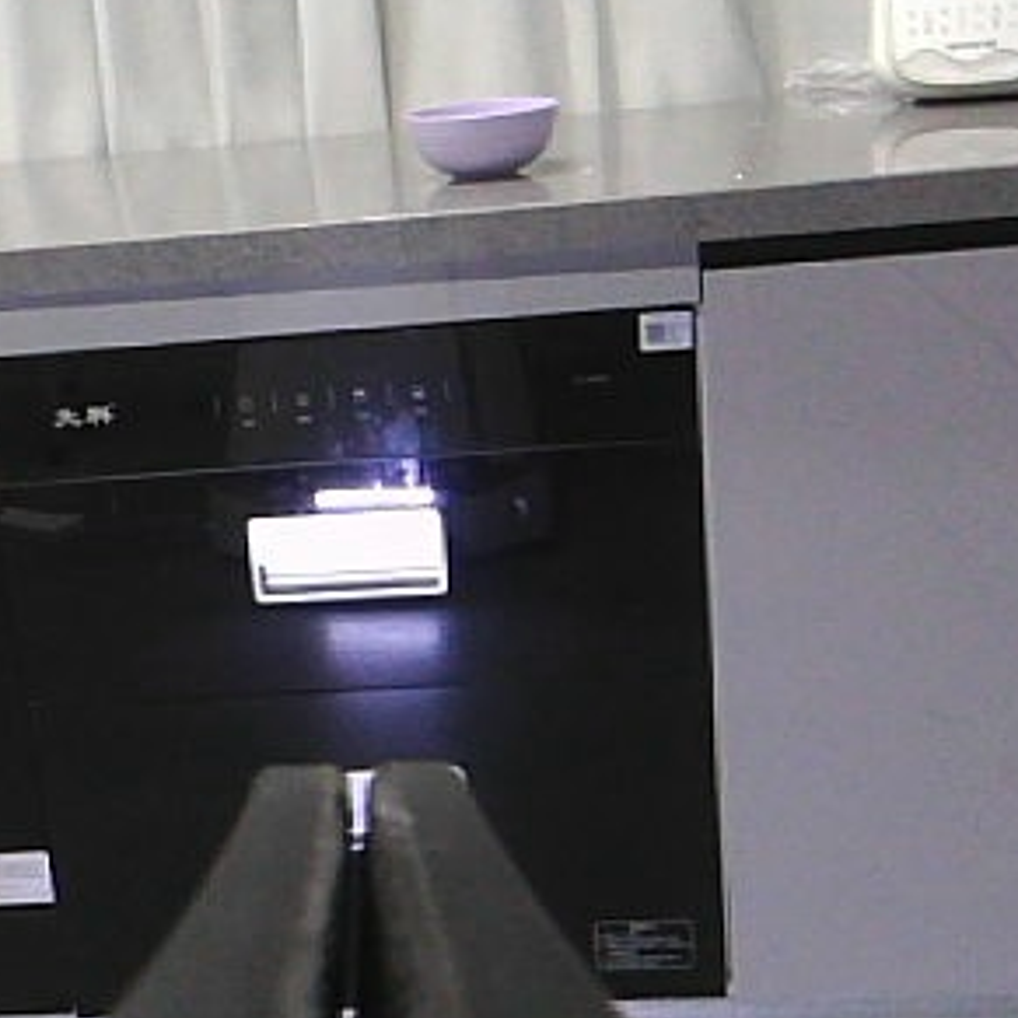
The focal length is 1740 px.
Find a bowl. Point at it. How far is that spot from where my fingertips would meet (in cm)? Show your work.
Where the fingertips would meet: pixel (361, 902), depth: about 12.0 cm
Bowl: pixel (470, 138), depth: about 143.2 cm
Ahead = object depth - fingertip depth = 143.2 - 12.0 = 131.2 cm
Right of the fingertips: about 9.0 cm
Down from the fingertips: about -30.1 cm
Total distance = sqrt(ahead^2 + right^2 + down^2) = sqrt(131.2^2 + 9.0^2 + (-30.1)^2) = 134.9 cm
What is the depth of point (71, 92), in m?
1.977
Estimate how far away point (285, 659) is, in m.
1.467
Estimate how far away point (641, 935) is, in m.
1.519
